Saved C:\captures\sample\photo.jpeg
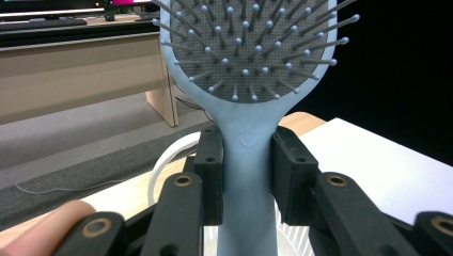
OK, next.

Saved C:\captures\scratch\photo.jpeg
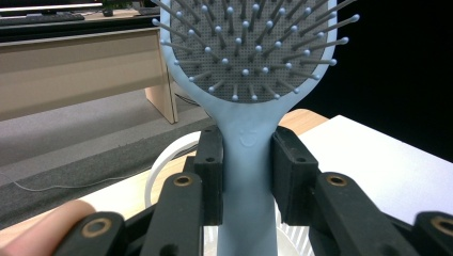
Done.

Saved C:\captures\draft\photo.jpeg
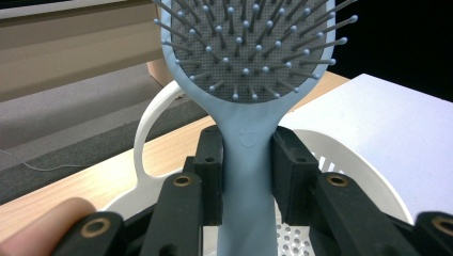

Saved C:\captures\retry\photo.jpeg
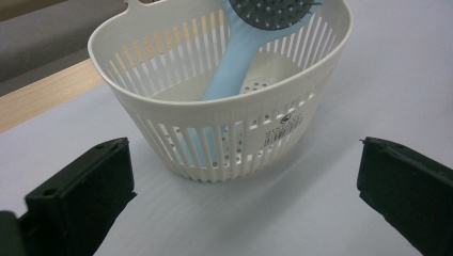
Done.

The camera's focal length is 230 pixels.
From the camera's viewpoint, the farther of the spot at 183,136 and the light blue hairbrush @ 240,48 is the light blue hairbrush @ 240,48.
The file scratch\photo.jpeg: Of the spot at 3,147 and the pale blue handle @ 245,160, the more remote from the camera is the spot at 3,147.
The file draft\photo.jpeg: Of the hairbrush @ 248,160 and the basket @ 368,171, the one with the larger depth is the basket.
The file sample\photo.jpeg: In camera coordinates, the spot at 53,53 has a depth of 47.2 in.
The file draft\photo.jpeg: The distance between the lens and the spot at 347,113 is 13.7 in.
